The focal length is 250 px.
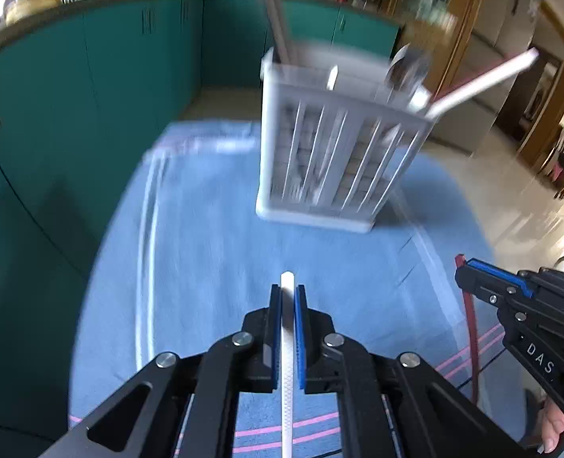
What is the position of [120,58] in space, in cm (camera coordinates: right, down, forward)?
(-53.6, -56.4, 52.8)

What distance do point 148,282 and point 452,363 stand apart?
0.315m

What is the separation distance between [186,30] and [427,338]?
1.552m

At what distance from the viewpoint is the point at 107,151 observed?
2.046 ft

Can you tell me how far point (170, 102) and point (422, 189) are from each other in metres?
1.208

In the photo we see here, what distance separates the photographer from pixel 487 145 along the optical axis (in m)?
2.096

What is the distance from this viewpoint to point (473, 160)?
65.60 inches

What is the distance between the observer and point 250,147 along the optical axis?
33.2 cm

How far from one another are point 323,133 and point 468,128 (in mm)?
2107

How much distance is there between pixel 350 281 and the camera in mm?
232

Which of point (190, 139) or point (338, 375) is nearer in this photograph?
point (338, 375)

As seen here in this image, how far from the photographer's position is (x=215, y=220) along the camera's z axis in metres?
0.255

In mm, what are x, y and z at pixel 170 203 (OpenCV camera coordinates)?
(-127, -29, 259)

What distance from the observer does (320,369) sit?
0.228 ft

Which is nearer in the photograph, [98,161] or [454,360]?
[454,360]

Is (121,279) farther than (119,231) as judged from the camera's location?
No

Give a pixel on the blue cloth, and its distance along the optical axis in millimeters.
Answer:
(214, 248), 235 millimeters

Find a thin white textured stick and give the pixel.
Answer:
(286,375)

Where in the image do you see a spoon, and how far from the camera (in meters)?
[402, 69], 0.178 meters

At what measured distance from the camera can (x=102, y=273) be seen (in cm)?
19.7

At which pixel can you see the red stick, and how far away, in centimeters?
(472,336), 12.8 centimeters

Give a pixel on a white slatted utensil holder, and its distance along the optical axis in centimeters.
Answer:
[326,152], 20.4 centimeters
